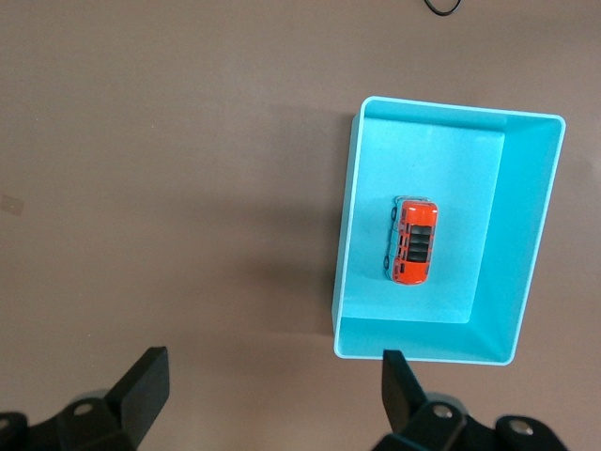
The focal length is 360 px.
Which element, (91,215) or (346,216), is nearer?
(346,216)

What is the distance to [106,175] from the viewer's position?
19.68 inches

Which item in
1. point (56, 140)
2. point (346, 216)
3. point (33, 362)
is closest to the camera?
point (346, 216)

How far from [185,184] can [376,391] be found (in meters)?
0.439

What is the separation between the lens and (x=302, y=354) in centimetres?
56.8

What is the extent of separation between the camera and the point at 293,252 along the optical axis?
1.756 feet

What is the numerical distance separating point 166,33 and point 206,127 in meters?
0.127

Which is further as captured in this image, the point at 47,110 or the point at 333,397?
the point at 333,397

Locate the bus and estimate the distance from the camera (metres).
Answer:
(414, 241), 0.481 metres

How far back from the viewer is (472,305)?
56.4 cm

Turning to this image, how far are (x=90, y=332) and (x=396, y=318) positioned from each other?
46.7cm

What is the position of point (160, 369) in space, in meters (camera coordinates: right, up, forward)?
(-0.056, -0.056, 0.142)

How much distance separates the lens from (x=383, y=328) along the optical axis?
53.7 centimetres

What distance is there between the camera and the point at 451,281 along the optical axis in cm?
55.6

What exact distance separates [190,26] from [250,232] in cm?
28.3

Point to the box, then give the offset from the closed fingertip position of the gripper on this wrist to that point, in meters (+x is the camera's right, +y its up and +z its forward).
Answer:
(450,160), offset (0.222, 0.155, 0.355)

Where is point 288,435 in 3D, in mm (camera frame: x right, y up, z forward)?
(-23, -344, 596)

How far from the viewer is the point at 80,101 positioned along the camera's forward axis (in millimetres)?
480

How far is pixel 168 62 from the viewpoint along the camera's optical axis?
18.73 inches
